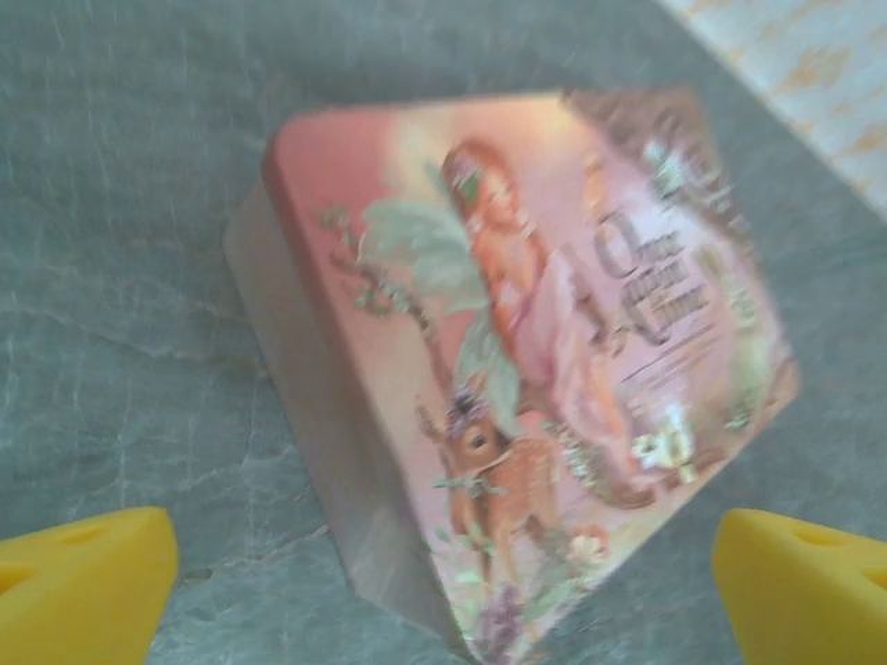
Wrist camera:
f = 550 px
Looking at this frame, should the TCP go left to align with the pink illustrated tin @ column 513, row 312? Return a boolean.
False
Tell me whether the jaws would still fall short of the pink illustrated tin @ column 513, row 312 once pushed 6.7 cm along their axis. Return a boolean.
True
